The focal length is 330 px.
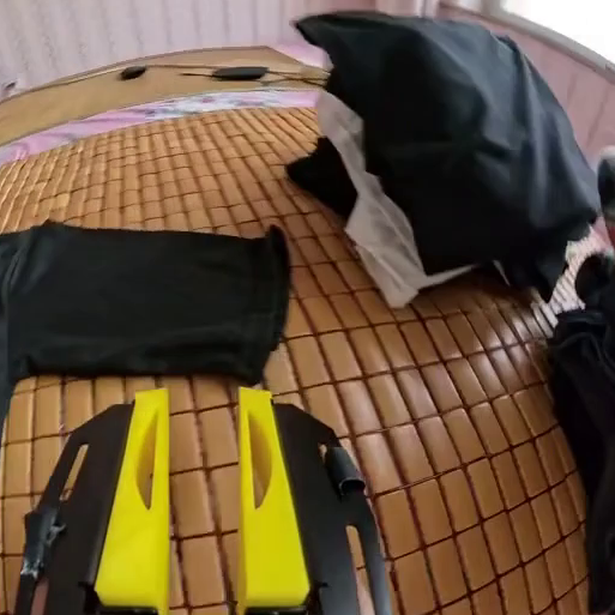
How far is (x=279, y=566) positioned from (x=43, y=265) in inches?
13.74

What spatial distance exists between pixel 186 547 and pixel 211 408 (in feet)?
0.30

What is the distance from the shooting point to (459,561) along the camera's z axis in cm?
16.6

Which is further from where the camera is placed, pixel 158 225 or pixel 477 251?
pixel 158 225

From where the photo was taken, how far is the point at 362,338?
0.26m

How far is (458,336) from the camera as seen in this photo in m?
0.28

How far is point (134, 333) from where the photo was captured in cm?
22.9

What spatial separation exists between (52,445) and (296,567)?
0.20m

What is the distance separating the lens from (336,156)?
37.1 centimetres

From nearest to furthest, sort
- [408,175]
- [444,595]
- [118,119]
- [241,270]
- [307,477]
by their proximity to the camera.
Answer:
[307,477]
[444,595]
[408,175]
[241,270]
[118,119]

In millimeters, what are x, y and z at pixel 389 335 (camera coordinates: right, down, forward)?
(65, 20, 269)

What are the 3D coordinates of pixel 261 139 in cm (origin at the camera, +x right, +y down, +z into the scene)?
(-5.4, -25.8, 49.6)

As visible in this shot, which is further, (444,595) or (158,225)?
(158,225)

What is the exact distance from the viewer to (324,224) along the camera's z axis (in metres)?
0.36

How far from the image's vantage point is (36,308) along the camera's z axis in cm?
23.2

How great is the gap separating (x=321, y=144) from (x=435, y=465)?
1.158ft

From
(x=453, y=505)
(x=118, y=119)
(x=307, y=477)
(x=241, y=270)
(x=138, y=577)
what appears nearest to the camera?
(x=138, y=577)

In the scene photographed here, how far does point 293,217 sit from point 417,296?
0.15m

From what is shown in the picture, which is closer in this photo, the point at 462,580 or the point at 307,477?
the point at 307,477

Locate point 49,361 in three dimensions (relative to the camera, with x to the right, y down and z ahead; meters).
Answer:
(-0.187, 0.032, 0.195)

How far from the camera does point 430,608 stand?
0.474ft

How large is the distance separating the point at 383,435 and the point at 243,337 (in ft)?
0.38

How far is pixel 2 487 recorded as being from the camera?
133mm
